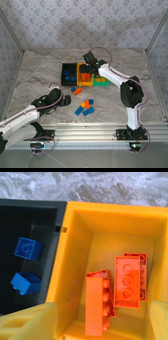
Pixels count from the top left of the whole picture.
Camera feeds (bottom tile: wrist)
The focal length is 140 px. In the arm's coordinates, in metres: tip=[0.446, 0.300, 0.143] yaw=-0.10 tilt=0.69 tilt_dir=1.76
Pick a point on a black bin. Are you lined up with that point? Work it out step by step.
Black bin: at (10, 211)
Going straight down, the gripper lands at: (118, 297)
Gap right in the image: about -0.143 m
Gap up in the image: about 0.122 m
Image right, in the arm's axes = (cos(yaw), sin(yaw)) = (cos(-0.10), sin(-0.10)) = (0.995, -0.100)
Image up, in the arm's axes = (-sin(yaw), cos(yaw)) = (0.100, 0.995)
Move = gap right * image right + gap up * image up = -0.143 * (0.995, -0.100) + 0.122 * (0.100, 0.995) = (-0.130, 0.136) m
New position = tip + move = (0.446, 0.300) + (-0.130, 0.136) = (0.316, 0.436) m
Distance to move = sqrt((-0.130)^2 + 0.136^2) = 0.188 m
Lined up (within 0.02 m)? 0.188 >= 0.02, so no
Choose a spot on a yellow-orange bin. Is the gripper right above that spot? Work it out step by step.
Yellow-orange bin: at (119, 211)
Going straight down, the gripper lands at: (118, 297)
Gap right in the image: about 0.011 m
Gap up in the image: about 0.091 m
Image right, in the arm's axes = (cos(yaw), sin(yaw)) = (cos(-0.10), sin(-0.10)) = (0.995, -0.100)
Image up, in the arm's axes = (-sin(yaw), cos(yaw)) = (0.100, 0.995)
Move = gap right * image right + gap up * image up = 0.011 * (0.995, -0.100) + 0.091 * (0.100, 0.995) = (0.020, 0.089) m
New position = tip + move = (0.446, 0.300) + (0.020, 0.089) = (0.466, 0.389) m
Distance to move = sqrt(0.020^2 + 0.089^2) = 0.091 m
Lined up (within 0.02 m)? 0.091 >= 0.02, so no
